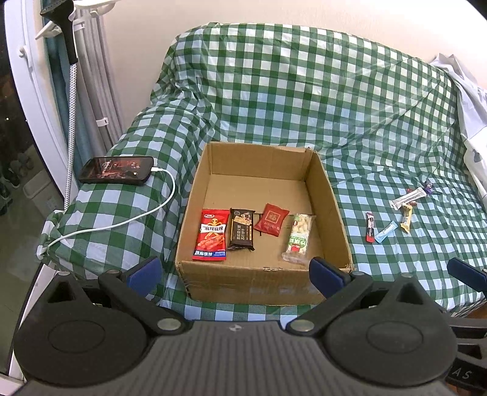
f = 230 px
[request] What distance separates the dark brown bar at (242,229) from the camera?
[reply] approximately 46.5 centimetres
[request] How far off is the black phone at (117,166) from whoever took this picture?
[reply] approximately 40.8 centimetres
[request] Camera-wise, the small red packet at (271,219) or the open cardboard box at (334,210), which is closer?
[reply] the open cardboard box
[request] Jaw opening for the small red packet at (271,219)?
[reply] approximately 5.0 centimetres
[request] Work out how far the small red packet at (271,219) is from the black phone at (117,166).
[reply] approximately 34.7 centimetres
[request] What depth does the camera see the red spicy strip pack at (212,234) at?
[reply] approximately 46.1 centimetres
